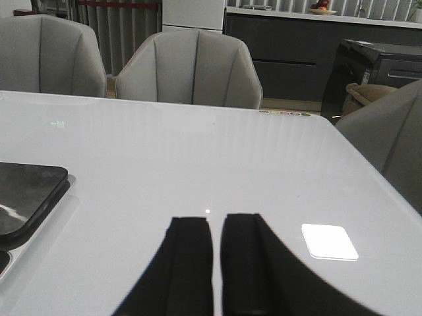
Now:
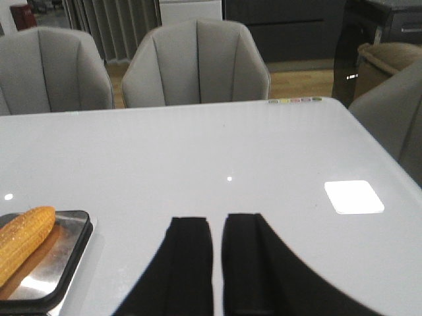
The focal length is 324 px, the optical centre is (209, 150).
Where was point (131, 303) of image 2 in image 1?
on the gripper
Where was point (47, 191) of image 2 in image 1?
[25, 154]
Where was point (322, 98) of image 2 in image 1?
[310, 114]
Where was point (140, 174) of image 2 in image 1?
[124, 151]
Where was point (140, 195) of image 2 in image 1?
[122, 169]
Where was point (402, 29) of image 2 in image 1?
[388, 75]
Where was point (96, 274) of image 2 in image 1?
[66, 229]
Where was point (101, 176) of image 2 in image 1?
[84, 148]
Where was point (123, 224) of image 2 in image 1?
[101, 190]
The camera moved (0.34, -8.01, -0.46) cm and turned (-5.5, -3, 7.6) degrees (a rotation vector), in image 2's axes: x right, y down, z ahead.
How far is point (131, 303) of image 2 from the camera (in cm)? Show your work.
In image 1: it moves with the camera, so can't triangulate
Depth by eye: about 7.1 cm
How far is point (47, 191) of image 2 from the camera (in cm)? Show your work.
In image 1: (25, 154)
Lens distortion: small
With the camera's turn undone = (25, 154) rotated by (5.5, 3, -7.6) degrees = (47, 146)
Parallax in y = 146 - 191 = -45 px
Pixels from centre = 146 - 150 = -4 px
Depth = (focal length * move down - pixels from centre * move ahead) / parallax = (324 * (-8.01) - (-4) * (-0.46)) / (-45) = (-2595.24 - 1.84) / (-45) = -2597.08 / (-45) = 57.7 cm
